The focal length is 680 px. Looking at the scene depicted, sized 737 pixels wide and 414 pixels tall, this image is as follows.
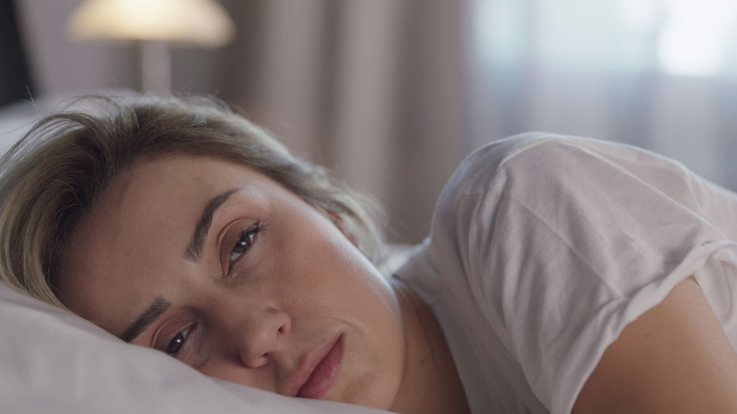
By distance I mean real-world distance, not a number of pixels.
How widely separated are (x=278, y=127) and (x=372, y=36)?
0.52 meters

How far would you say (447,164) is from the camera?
8.70 ft

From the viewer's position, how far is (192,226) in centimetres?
75

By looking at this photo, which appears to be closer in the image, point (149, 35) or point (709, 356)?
point (709, 356)

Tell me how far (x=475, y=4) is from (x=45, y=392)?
230cm

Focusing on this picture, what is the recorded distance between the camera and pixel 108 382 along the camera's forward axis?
0.57m

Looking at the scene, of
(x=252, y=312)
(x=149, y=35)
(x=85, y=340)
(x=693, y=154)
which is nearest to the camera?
(x=85, y=340)

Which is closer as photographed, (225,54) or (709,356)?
(709,356)

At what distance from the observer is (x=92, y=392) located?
56 centimetres

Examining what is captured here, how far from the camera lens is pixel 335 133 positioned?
8.80 feet

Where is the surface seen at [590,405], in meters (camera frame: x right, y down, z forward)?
(0.20, 0.18, 0.62)

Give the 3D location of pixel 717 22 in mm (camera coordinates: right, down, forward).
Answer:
(1211, -641, 2455)

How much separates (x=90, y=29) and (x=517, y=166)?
1.76 metres

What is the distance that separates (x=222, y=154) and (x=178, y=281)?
24 cm

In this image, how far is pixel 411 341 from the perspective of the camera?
868 mm

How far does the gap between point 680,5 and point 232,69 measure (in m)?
1.69

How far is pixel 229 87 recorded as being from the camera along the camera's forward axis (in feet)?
9.28

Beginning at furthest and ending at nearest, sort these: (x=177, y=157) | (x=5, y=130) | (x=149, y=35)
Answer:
(x=149, y=35) → (x=5, y=130) → (x=177, y=157)

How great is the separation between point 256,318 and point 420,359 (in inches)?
9.9

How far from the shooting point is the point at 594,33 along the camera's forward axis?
253 centimetres

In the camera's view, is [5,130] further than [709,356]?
Yes

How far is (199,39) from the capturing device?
7.14 feet

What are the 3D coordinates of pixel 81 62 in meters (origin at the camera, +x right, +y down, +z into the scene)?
(-1.11, -0.56, 2.56)
